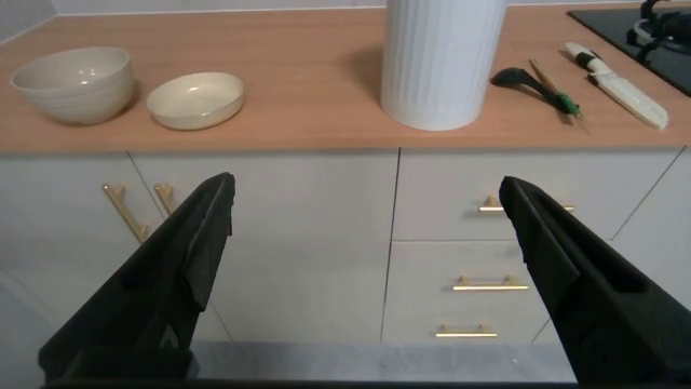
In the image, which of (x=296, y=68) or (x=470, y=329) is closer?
(x=296, y=68)

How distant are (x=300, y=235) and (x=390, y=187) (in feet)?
0.607

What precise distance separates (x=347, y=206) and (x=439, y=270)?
24.5 cm

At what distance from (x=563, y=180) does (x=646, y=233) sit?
0.226m

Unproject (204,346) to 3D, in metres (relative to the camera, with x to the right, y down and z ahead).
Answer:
(-0.399, 0.439, 1.008)

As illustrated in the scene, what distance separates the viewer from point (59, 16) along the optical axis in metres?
0.824

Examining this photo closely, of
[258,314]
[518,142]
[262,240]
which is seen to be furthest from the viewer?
[258,314]

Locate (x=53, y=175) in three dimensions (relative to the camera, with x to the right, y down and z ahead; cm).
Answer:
(-42.2, -2.6, 50.8)

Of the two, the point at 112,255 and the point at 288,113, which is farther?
the point at 112,255

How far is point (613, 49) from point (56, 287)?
122.0cm

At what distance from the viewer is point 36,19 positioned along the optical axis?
2.518 feet

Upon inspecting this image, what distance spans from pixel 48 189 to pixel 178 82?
261mm

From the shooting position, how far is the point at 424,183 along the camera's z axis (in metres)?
0.501

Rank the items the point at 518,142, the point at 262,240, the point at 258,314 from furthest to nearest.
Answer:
the point at 258,314
the point at 262,240
the point at 518,142

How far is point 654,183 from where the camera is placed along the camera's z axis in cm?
49.2

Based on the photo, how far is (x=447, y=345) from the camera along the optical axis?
958 millimetres

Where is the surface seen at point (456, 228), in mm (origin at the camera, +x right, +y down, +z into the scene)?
(184, 57, 573)

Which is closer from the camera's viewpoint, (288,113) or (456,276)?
(288,113)

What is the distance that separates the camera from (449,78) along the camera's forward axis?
386mm

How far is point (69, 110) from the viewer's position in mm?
434

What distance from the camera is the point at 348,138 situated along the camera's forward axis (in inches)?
16.75

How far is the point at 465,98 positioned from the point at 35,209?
67.6 cm

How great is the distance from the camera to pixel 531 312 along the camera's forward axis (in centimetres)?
77.4
